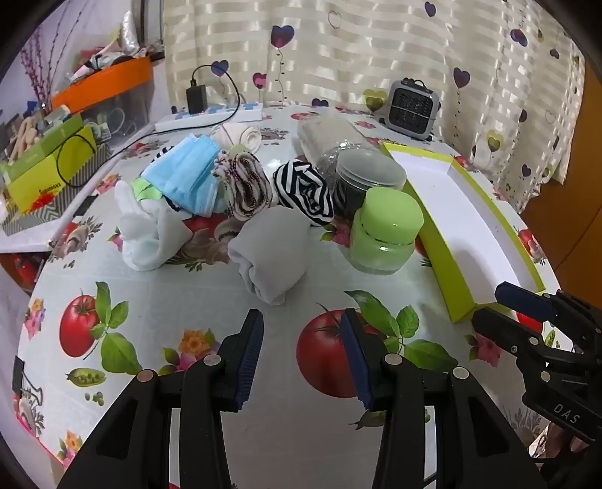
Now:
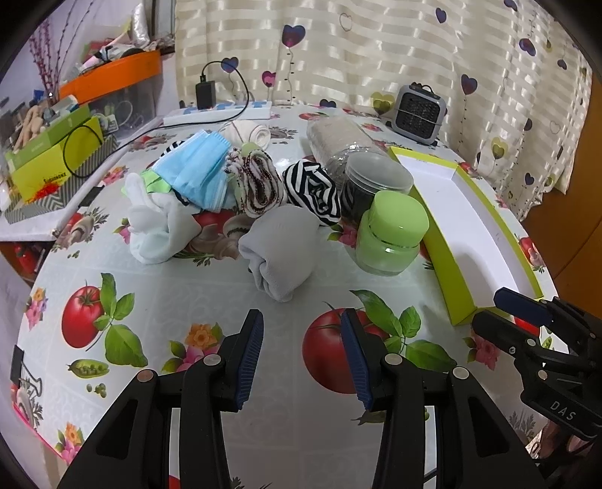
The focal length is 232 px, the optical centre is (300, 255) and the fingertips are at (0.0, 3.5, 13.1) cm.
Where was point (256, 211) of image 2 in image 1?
[245, 214]
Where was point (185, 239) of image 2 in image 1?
[176, 244]
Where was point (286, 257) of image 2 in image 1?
[276, 259]
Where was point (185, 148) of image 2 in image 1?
[175, 153]
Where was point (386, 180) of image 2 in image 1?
[378, 176]
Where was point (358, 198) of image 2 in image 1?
[350, 196]
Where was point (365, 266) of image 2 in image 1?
[359, 265]
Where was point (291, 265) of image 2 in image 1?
[281, 268]
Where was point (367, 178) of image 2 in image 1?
[358, 175]
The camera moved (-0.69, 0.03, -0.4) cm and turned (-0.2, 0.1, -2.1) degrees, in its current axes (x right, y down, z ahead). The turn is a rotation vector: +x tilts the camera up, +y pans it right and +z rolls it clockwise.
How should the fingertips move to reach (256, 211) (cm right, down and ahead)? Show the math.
Match in image 1: (245, 214)
Lens distortion: small
Without the rotation = (245, 214) rotated by (0.2, -0.1, 2.1) degrees = (246, 211)
Shift in x = 246 - 256 = -10 px
Pixels from centre = 246 - 300 = -54 px
Depth = (focal length * move right - pixels from centre * move ahead) / shift = (232 * (-0.69) - (-54) * (-0.4)) / (-10) = (-160.08 - 21.6) / (-10) = -181.68 / (-10) = 18.2 cm
Right of the camera = (x - centre x) * depth / focal length = (256 - 300) * 18.2 / 232 = -3.5 cm
Down from the camera = (y - centre y) * depth / focal length = (211 - 255) * 18.2 / 232 = -3.5 cm
Offset = (right, down, depth) - fingertips = (-3.5, -3.5, 18.2) - (0.0, 3.5, 13.1) = (-3.5, -7.0, 5.1) cm
If I closed now, would that point be between the fingertips? no
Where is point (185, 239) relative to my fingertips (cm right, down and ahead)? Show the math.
Match in image 1: (176, 244)
Lens distortion: too large to triangulate
Depth by eye ~ 18.0 cm
Right of the camera ~ -9.8 cm
Down from the camera ~ -1.4 cm
Offset = (right, down, depth) - fingertips = (-9.8, -1.4, 18.0) - (0.0, 3.5, 13.1) = (-9.8, -4.9, 4.9) cm
If I closed now, would that point be between the fingertips? no
